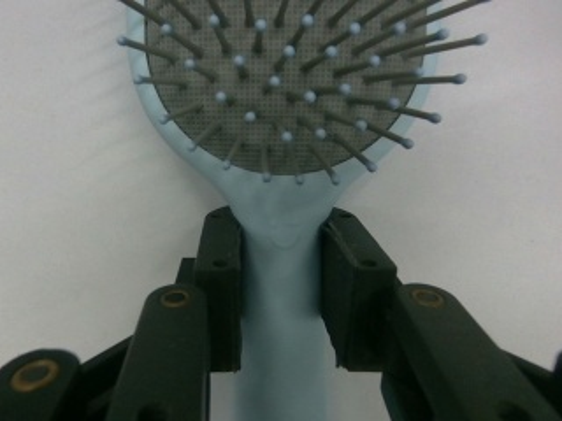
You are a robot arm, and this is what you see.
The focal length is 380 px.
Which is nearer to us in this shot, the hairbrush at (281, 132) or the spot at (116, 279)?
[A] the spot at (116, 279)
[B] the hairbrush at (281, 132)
B
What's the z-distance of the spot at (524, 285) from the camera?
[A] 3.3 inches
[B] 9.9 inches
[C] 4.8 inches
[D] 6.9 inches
C
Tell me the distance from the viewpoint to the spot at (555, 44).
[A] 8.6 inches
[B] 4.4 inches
B
